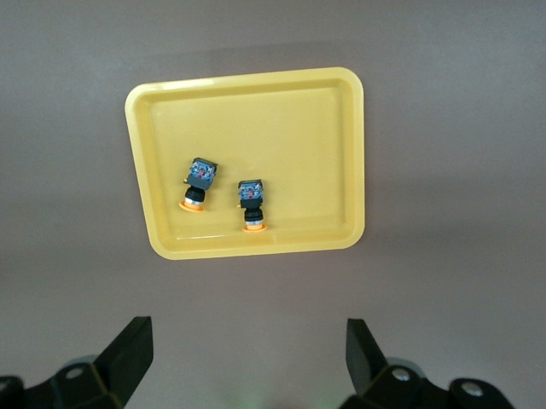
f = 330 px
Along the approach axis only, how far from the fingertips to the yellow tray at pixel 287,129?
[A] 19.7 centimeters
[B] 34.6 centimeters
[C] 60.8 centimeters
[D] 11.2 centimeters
B
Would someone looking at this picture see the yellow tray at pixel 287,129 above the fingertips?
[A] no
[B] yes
B
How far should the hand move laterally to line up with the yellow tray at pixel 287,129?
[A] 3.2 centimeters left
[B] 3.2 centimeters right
B
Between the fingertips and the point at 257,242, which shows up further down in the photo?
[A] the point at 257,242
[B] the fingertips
B
